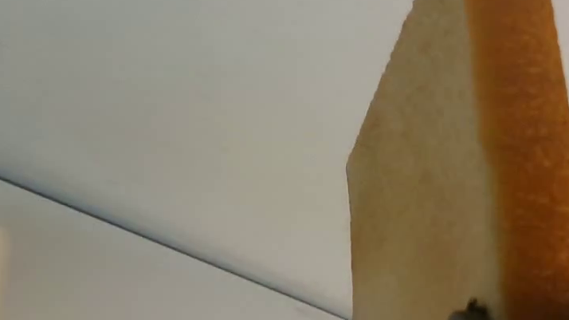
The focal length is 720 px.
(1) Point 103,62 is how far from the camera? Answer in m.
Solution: 0.599 m
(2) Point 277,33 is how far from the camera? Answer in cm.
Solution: 54.5 cm
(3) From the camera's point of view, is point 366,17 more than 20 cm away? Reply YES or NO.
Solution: YES
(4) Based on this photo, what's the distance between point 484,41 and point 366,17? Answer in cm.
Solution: 40.9 cm
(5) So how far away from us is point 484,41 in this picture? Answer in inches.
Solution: 4.7 in
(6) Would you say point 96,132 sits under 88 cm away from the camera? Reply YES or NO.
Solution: YES
